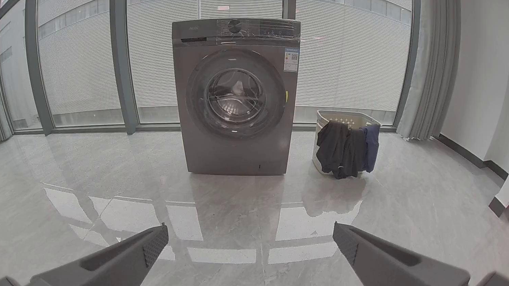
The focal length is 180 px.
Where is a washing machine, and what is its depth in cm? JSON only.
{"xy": [234, 67], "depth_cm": 77.5}
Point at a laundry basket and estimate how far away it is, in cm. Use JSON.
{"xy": [355, 120], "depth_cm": 113.1}
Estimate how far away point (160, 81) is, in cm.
152.0
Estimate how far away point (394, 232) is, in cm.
62.1
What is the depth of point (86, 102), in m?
1.54
